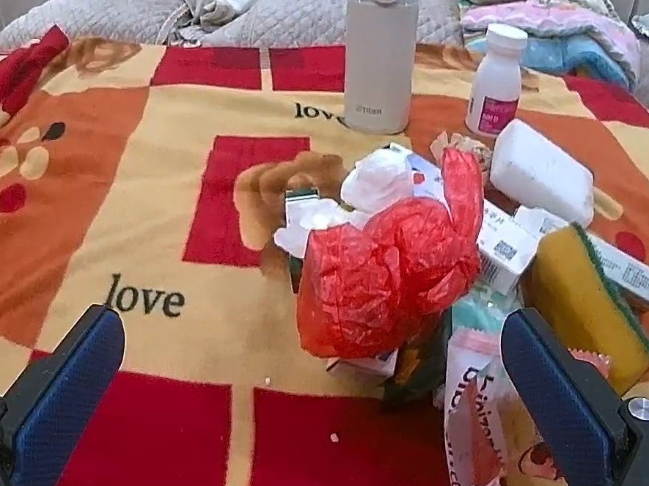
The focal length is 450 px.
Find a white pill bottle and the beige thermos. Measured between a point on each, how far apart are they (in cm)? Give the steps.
White pill bottle: pixel (496, 81), depth ~ 38.9 cm
Beige thermos: pixel (382, 41), depth ~ 36.4 cm
Difference in the image plane ~ 11.5 cm
Depth difference = 38.9 - 36.4 = 2.5 cm
Total distance = sqrt(difference in the image plane**2 + depth difference**2) = sqrt(11.5**2 + 2.5**2) = 11.8 cm
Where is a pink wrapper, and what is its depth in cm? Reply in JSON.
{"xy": [474, 422], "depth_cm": 15.5}
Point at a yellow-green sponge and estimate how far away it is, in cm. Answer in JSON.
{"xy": [591, 305], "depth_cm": 18.8}
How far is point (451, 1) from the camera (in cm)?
122.7
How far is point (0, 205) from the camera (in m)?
0.306
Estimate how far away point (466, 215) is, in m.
0.214
